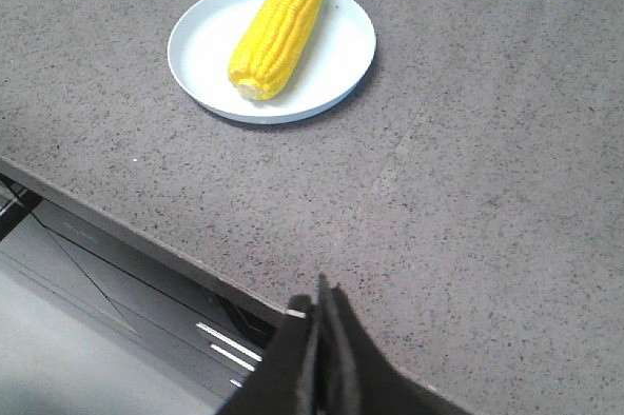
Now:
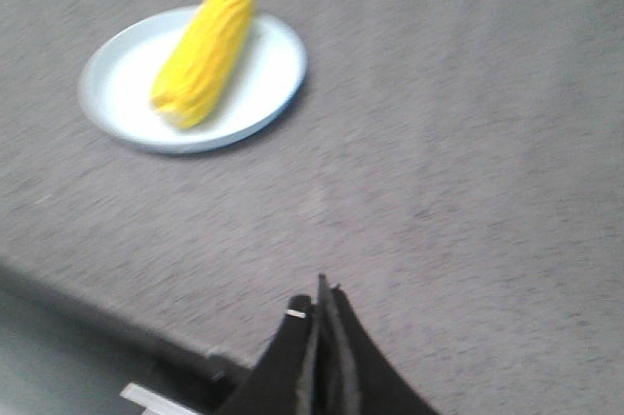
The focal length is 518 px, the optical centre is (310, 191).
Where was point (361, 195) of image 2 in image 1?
[432, 178]
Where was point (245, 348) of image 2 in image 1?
hidden
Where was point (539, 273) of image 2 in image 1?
[606, 269]
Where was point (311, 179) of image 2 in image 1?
[383, 159]
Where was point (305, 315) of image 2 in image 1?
on the gripper
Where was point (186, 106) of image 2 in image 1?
[262, 82]
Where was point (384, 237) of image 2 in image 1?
[453, 222]
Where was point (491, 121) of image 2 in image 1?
[568, 111]
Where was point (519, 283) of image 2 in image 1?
[586, 278]
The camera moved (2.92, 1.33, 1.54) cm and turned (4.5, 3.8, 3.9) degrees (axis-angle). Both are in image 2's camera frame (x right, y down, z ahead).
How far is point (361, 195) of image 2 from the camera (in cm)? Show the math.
Match in image 1: (432, 178)
Lens distortion: small
Corrected for the turn = (432, 178) rotated by (-4.5, -3.8, -3.9) degrees = (397, 212)
Shift in x = 397 - 361 = 36 px
Pixels from centre = 397 - 310 = 87 px
Depth = (focal length * move right - pixels from centre * move ahead) / shift = (518 * 2.92 - 87 * 1.54) / 36 = (1512.56 - 133.98) / 36 = 1378.58 / 36 = 38.3 cm
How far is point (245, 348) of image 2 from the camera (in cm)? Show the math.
Match in image 1: hidden, so can't triangulate
Depth: about 31.2 cm
